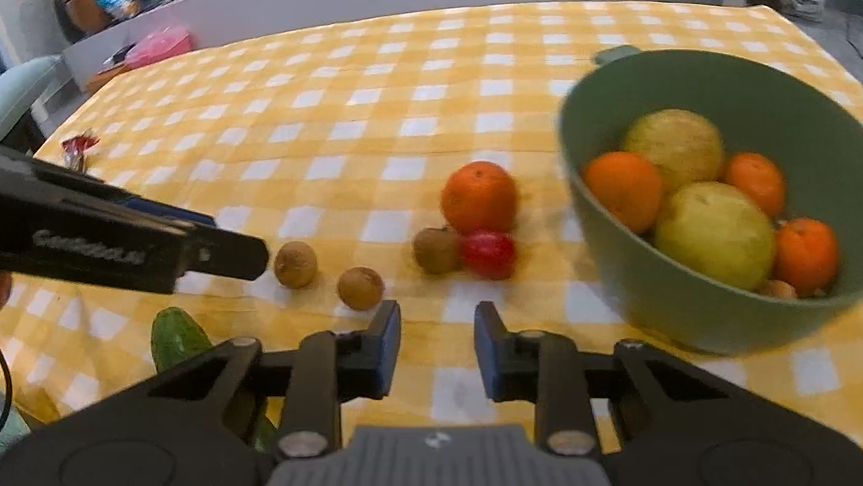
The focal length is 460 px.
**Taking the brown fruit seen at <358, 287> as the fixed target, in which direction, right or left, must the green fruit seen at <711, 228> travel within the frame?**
Left.

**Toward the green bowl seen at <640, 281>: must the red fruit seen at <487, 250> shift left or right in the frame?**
Right.

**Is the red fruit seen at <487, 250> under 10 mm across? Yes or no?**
No.

